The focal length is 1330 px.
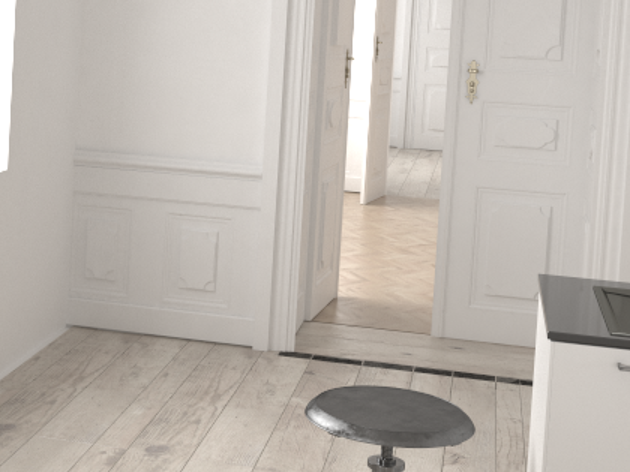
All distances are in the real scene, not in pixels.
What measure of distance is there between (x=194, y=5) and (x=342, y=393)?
2.84 m

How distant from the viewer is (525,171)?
20.7ft

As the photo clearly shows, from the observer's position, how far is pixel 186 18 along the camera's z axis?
5813 millimetres

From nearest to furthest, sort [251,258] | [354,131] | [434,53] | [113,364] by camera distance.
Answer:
[113,364], [251,258], [354,131], [434,53]

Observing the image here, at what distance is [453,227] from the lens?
638 centimetres

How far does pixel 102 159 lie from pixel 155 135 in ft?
0.86

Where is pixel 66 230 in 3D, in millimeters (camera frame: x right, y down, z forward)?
(-1117, -20, 5955)

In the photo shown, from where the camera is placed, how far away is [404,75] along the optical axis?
14737 mm

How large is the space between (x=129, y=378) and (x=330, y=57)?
1993mm

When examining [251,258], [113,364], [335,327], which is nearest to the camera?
[113,364]

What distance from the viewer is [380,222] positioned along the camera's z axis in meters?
9.69

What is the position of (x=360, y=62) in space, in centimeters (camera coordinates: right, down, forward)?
(38, -143, 1096)

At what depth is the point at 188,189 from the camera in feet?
19.4

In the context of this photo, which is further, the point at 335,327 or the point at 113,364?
the point at 335,327

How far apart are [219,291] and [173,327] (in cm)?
27

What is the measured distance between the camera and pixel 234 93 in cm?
584

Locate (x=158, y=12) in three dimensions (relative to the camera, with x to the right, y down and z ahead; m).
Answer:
(-0.69, -0.99, 5.83)

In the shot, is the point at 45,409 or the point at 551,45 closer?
the point at 45,409

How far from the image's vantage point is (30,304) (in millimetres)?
5557

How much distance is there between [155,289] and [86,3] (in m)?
1.33

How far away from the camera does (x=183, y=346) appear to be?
233 inches

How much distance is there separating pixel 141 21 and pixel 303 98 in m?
0.80

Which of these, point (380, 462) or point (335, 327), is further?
point (335, 327)
